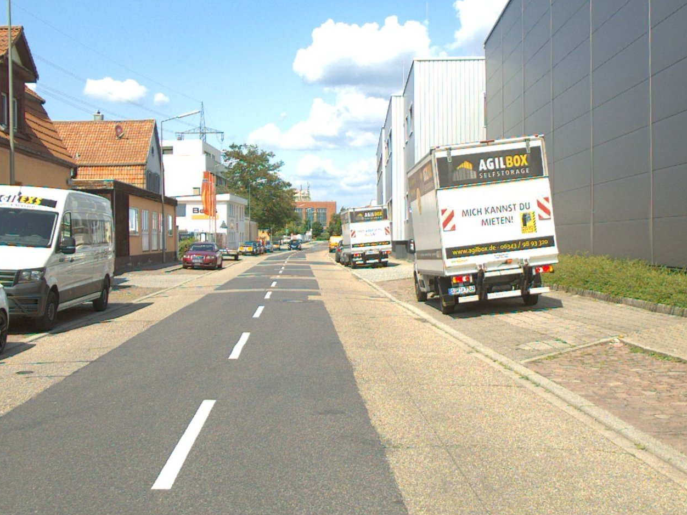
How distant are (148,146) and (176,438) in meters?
61.5

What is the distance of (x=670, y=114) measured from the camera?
18.7 m

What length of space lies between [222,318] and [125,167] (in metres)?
50.1

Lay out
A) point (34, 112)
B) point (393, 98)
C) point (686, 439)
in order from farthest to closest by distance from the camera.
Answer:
1. point (393, 98)
2. point (34, 112)
3. point (686, 439)

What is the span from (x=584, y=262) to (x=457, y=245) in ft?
22.7

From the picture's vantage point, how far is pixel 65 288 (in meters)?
16.6

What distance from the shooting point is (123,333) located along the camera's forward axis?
49.8 ft

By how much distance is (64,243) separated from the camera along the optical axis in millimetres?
16114

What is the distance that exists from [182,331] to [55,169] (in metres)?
16.5

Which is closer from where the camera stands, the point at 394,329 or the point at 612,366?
the point at 612,366

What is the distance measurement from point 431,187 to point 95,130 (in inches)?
2163

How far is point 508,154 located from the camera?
688 inches

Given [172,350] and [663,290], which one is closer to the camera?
[172,350]

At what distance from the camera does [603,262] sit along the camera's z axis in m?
22.0

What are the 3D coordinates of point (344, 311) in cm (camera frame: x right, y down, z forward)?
(3, 111, 1915)

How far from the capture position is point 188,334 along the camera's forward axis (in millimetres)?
14433

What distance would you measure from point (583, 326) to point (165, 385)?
7.65 meters

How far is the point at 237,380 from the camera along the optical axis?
32.1 ft

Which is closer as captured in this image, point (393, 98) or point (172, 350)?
point (172, 350)

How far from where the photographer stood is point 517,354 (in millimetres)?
12120

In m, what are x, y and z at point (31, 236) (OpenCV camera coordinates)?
(-5.79, -0.37, 16.28)

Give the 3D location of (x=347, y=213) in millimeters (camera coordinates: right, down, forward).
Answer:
(224, -2311, 48578)

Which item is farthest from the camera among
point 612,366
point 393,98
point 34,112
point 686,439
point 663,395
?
point 393,98
